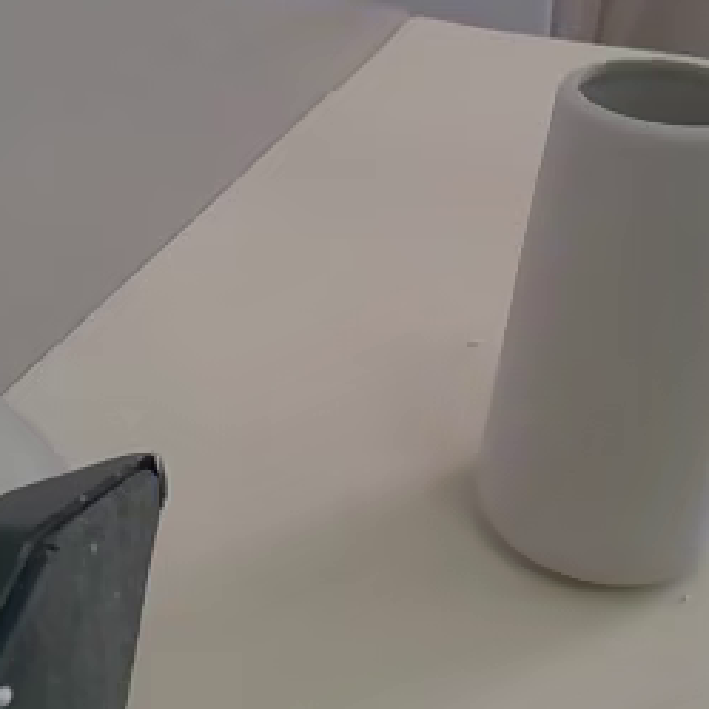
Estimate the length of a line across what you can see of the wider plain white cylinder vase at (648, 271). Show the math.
Physical size ≈ 14.6 cm
Opposite edges: (586, 582), (689, 68)
Size in the image = √((689 - 586)² + (582 - 68)²) = 524 px
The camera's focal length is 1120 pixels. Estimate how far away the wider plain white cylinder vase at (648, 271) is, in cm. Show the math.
Depth = focal length × physical size / size in the image = 1120 × 14.6 / 524 = 31.2 cm
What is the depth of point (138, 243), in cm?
49.7
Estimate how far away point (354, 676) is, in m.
0.30
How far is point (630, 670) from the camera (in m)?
0.31
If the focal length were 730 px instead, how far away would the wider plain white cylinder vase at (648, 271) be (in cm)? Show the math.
Depth = focal length × physical size / size in the image = 730 × 14.6 / 524 = 20.3 cm
